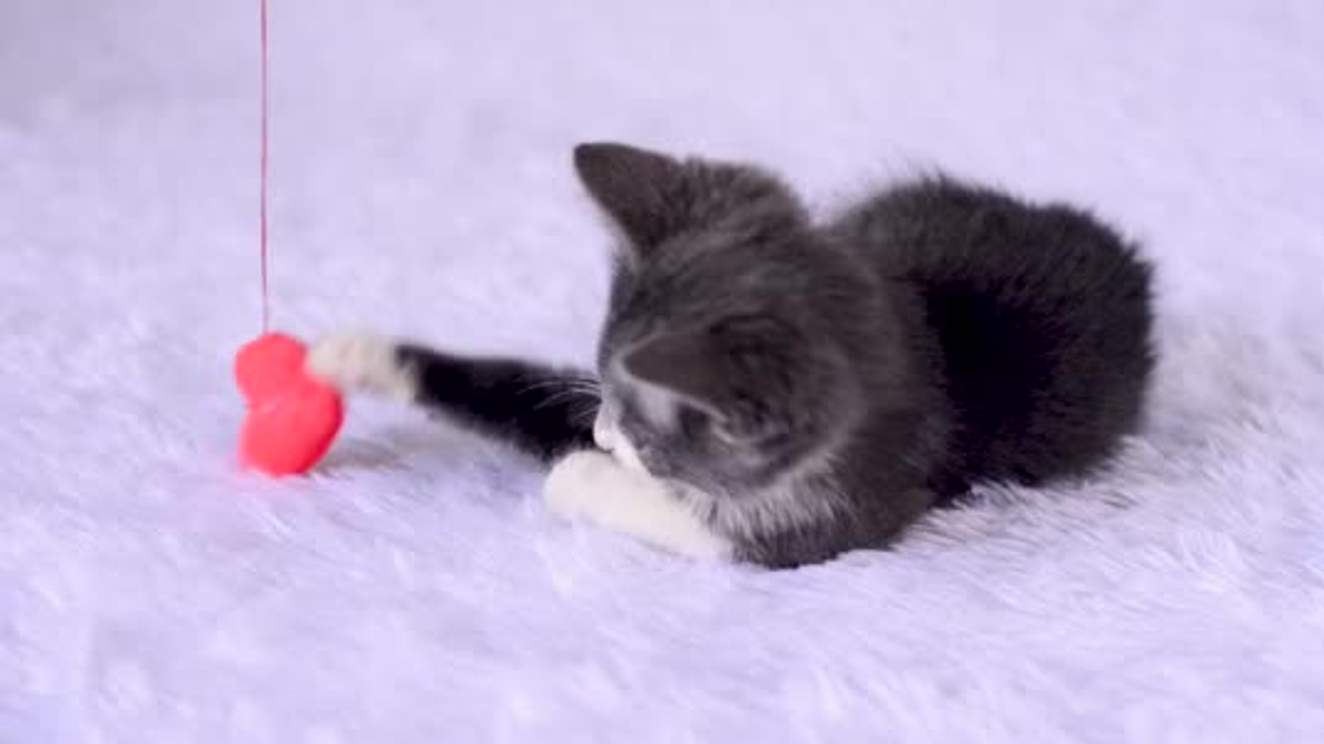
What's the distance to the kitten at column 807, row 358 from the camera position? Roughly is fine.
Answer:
Close to 21 inches.
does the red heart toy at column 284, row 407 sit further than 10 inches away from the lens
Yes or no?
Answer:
yes
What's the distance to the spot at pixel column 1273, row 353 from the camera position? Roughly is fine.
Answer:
Looks like 27 inches.
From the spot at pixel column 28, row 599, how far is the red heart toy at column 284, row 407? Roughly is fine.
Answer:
They're about 3 inches apart.
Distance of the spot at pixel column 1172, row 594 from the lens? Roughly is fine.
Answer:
That's 22 inches.
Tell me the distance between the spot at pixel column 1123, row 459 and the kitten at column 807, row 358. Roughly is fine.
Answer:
Estimated: 5 inches.
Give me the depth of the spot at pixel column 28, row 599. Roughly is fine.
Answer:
I'd estimate 21 inches.
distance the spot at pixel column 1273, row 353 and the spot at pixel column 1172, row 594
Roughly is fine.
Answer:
About 6 inches apart.
